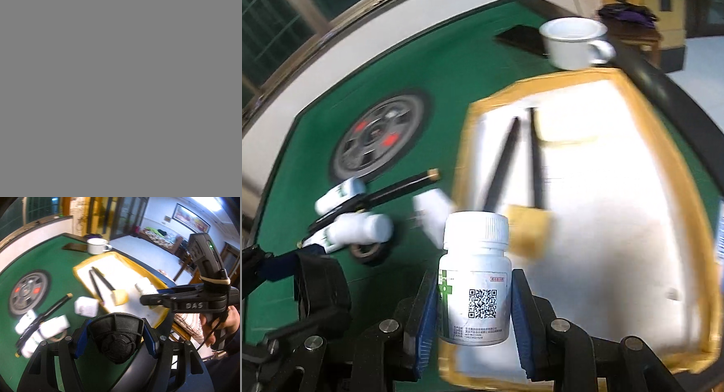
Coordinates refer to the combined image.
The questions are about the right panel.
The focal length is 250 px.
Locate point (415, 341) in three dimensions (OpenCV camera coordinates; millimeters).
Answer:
(-20, 44, 67)

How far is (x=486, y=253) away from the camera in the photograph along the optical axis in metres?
0.103

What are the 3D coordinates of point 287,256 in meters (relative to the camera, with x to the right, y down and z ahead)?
(-0.132, 0.039, 0.131)

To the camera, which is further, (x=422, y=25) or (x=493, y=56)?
(x=422, y=25)

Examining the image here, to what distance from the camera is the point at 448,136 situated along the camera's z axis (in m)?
0.336

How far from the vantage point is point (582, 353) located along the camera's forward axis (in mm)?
59

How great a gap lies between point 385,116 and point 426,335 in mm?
435

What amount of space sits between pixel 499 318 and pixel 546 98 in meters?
0.257

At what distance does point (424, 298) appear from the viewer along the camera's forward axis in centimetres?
8.8

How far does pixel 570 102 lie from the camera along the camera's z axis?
0.260m

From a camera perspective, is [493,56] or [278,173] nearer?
[493,56]

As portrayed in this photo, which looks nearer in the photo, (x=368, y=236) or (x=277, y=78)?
(x=368, y=236)

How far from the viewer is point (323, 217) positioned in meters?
0.311

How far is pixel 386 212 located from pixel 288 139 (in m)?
0.649

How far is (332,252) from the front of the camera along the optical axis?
0.301 metres

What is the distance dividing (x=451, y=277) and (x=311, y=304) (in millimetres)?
74

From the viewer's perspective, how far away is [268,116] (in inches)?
45.90
